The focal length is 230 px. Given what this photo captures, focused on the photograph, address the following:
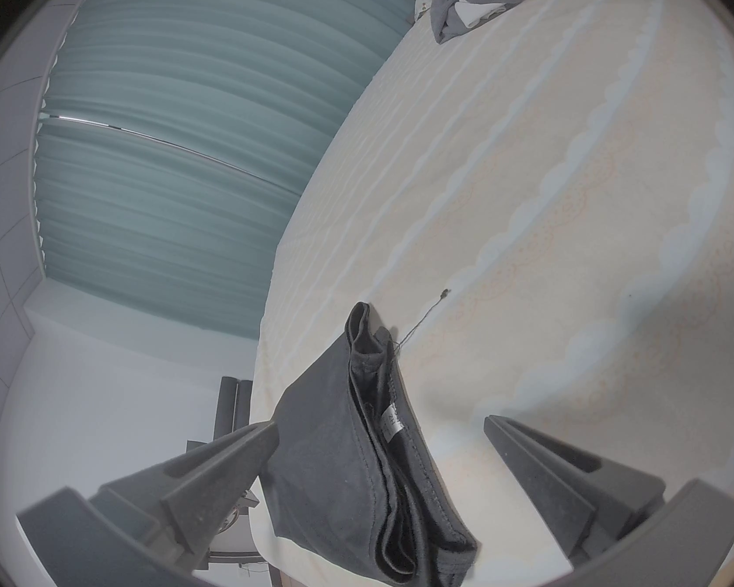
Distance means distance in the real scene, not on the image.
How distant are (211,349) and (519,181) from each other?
8.224ft

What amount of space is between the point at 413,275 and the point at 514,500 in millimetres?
157

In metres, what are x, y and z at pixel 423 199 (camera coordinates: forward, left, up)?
(0.200, -0.051, 0.087)

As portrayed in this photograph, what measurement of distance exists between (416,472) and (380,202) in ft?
0.906

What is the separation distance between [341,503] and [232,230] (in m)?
1.766

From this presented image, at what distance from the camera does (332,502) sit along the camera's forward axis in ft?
0.488

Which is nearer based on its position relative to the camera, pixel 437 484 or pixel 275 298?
pixel 437 484

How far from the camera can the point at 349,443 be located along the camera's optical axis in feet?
0.528

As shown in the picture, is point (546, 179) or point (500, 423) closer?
point (500, 423)

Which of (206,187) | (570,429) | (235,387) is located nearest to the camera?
(570,429)

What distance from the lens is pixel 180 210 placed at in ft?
4.221

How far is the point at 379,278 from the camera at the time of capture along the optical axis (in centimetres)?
22.1

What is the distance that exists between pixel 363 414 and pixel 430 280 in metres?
0.108

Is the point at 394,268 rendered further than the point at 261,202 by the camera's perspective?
No

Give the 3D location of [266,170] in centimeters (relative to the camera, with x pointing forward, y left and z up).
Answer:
(128.9, 63.7, 78.0)

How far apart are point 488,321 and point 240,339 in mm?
2554

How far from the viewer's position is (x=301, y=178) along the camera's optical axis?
1.368 m

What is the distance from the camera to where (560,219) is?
91 mm

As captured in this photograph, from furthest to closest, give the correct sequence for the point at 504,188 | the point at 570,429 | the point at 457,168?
1. the point at 457,168
2. the point at 504,188
3. the point at 570,429

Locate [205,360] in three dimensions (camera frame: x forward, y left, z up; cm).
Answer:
(182.7, 153.4, -60.9)

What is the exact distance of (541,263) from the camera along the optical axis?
0.313 feet

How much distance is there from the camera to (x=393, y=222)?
0.764ft

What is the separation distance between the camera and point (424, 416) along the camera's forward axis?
12.5cm
